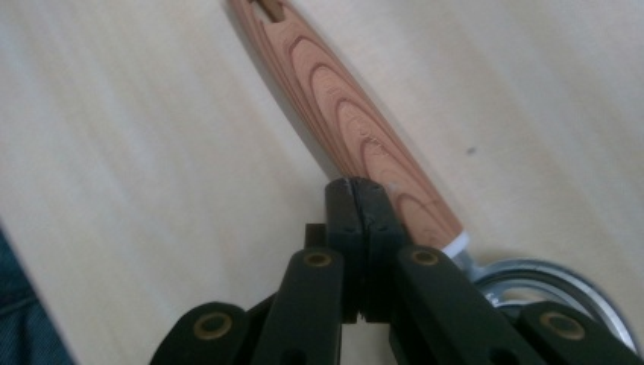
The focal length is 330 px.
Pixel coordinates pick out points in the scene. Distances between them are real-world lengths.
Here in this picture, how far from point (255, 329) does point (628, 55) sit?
0.503ft

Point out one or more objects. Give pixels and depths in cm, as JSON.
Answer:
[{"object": "round metal bowl", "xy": [556, 283], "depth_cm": 9.6}]

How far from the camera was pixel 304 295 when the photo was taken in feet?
0.192

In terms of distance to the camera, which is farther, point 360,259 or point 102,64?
point 102,64

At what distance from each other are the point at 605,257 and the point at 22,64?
0.772 feet

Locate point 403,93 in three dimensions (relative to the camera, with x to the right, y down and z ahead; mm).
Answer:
(31, -33, 123)

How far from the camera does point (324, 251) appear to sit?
0.072m

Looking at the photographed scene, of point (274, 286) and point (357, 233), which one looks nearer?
point (357, 233)

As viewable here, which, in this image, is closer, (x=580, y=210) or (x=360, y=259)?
(x=360, y=259)

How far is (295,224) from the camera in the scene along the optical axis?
4.90 inches

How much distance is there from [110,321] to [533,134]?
6.89 inches

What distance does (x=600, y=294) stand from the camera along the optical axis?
0.108m

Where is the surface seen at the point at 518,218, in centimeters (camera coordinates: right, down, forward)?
(7.2, 1.3, 11.9)

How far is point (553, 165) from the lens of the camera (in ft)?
0.390

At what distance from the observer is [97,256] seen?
12.9cm

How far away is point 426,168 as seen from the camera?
12.2 centimetres

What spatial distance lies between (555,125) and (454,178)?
0.041 m

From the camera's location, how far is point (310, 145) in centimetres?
12.5
